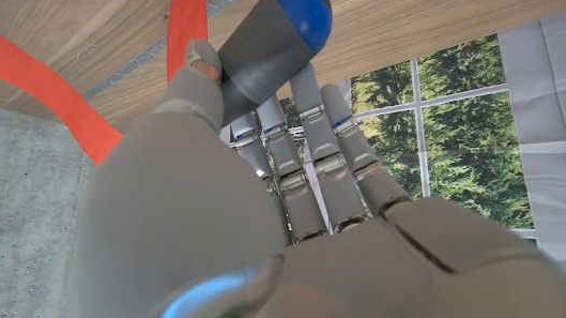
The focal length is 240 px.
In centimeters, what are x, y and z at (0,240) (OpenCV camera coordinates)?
(-72.8, 19.3, 58.8)

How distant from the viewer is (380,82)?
0.47m

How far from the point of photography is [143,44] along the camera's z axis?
411 mm

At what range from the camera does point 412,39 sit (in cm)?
40.5

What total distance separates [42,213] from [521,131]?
3.589ft

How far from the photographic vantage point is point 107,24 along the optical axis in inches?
14.52

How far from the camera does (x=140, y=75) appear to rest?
49.3 cm

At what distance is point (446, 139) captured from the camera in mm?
392

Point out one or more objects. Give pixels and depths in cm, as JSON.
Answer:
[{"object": "screwdriver", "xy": [266, 41], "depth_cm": 11.3}]

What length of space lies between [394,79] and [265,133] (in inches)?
15.65

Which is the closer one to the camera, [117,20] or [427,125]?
[117,20]

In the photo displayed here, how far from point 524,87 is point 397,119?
16.9 cm

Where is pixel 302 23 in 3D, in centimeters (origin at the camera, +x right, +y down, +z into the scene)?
(0.8, -5.4, 10.8)

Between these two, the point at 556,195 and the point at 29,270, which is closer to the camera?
the point at 556,195

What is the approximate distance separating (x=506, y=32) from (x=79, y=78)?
0.79m

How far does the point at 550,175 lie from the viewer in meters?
0.32

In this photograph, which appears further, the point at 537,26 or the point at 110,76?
the point at 110,76

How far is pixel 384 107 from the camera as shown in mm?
455
